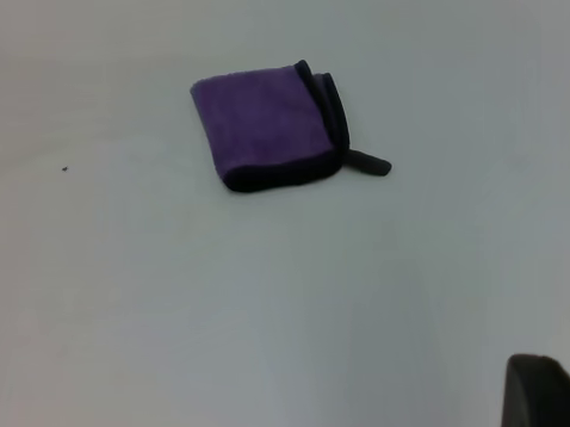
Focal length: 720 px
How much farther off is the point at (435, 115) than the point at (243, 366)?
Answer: 0.111 metres.
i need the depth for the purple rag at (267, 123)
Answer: 0.592 metres.
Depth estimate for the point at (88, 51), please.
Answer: 0.657 metres.
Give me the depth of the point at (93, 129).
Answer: 0.610 metres.
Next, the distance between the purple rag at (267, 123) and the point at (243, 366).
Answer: 0.203 metres.
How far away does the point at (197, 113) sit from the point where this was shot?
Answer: 0.615 metres.
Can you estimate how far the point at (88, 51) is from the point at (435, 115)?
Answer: 0.311 metres.
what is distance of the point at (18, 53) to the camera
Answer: 0.658 metres.
